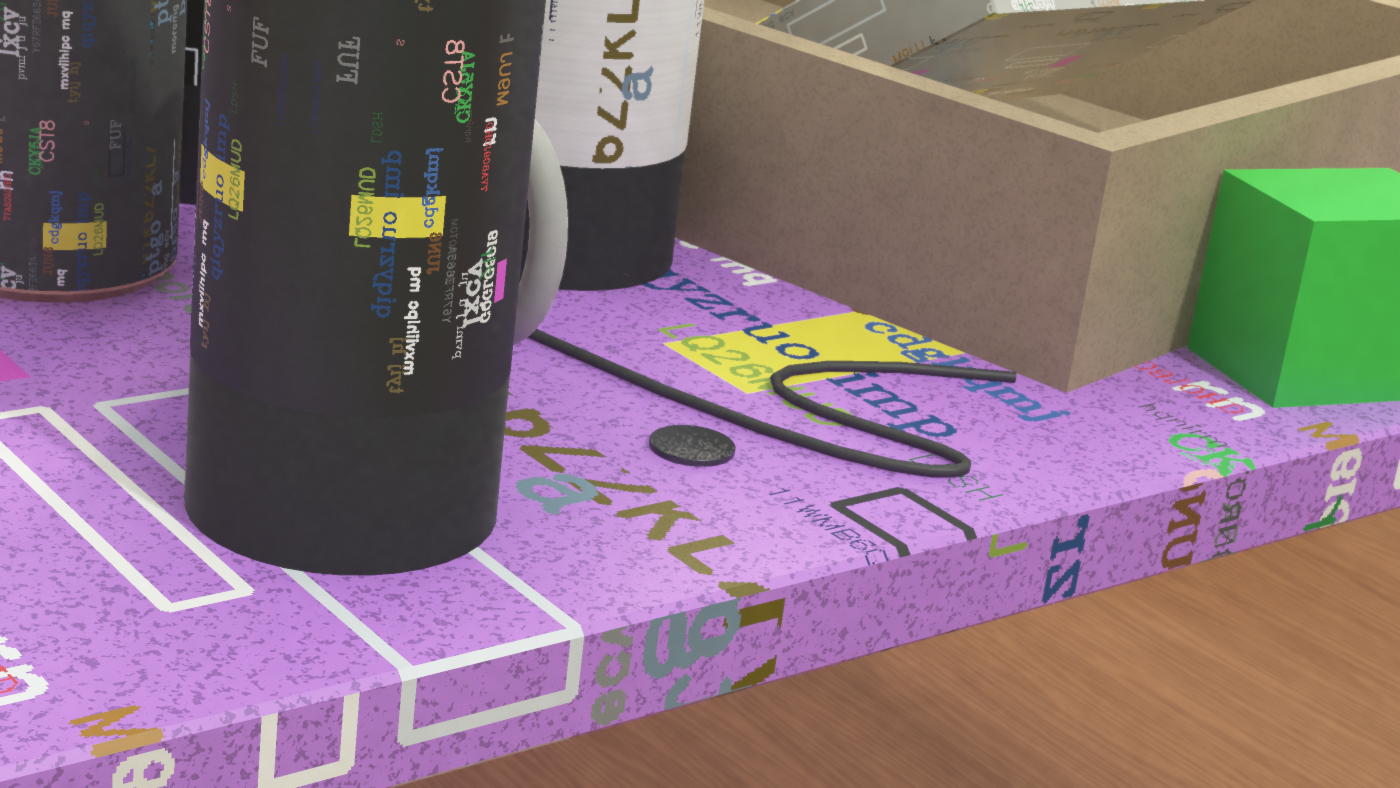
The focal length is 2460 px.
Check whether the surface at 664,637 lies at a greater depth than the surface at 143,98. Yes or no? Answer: No.
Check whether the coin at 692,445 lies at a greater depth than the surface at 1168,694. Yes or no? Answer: No.
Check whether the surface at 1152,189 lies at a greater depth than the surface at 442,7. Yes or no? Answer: Yes.
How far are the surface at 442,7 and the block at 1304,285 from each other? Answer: Roughly 12.3 inches in a straight line.
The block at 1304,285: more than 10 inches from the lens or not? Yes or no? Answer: Yes.
